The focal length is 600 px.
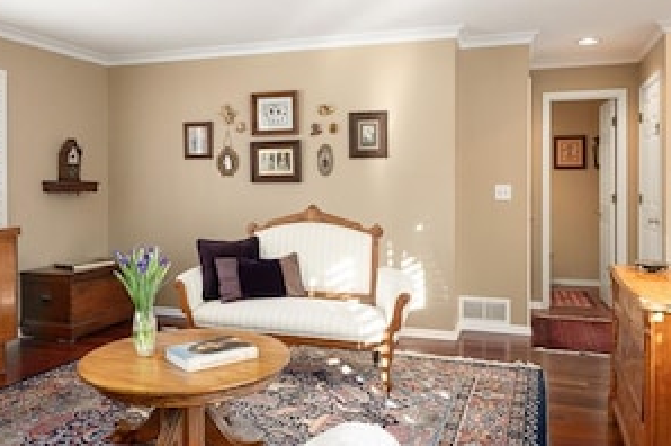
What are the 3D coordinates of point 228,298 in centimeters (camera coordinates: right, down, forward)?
(-73, 49, 399)

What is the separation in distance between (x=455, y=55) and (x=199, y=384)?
11.5 feet

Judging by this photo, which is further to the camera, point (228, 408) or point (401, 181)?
point (401, 181)

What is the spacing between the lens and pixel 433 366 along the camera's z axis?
4.19 metres

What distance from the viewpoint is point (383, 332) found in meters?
3.71

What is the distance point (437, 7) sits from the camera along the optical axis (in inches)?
165

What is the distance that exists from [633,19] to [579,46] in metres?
0.89

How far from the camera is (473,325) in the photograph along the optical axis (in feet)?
17.6

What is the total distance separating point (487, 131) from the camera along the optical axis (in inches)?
206

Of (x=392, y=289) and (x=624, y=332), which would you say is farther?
(x=392, y=289)

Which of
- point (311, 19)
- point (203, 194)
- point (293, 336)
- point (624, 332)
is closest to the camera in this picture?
point (624, 332)

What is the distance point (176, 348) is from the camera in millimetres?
2676

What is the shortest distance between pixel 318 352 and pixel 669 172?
3.13 m

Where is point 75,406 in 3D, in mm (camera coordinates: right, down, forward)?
(-1461, 1015, 3304)

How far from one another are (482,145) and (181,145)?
272 centimetres

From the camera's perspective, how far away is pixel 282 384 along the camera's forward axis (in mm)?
3748

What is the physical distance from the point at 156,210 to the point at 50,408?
2599mm

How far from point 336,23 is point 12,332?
323 centimetres

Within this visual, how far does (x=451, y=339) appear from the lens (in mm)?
4889

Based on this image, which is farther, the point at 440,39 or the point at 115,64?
the point at 115,64

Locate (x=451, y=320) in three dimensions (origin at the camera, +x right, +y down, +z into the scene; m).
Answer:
(0.90, 0.76, 4.91)

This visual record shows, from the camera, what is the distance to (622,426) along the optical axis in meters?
2.94

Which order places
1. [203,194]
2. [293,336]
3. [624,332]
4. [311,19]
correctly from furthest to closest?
[203,194], [311,19], [293,336], [624,332]
